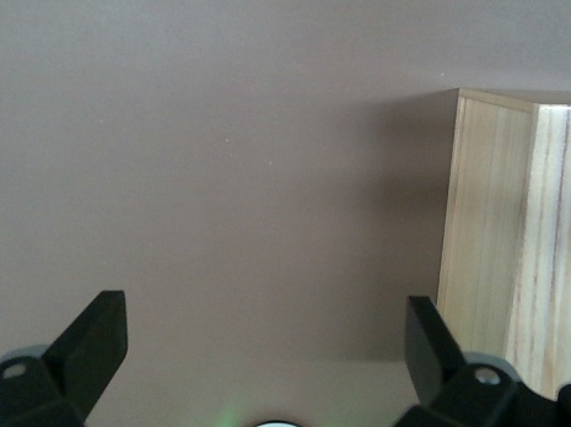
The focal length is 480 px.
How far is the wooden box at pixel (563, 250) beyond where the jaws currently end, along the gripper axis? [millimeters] It's 288 mm.
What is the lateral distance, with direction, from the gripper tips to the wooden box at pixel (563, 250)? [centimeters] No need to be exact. It comes to 27 cm to the right.
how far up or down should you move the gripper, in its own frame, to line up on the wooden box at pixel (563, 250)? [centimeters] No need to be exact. You'd move 7 cm down.
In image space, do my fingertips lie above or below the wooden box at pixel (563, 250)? The fingertips appear below the wooden box at pixel (563, 250) in the shot.
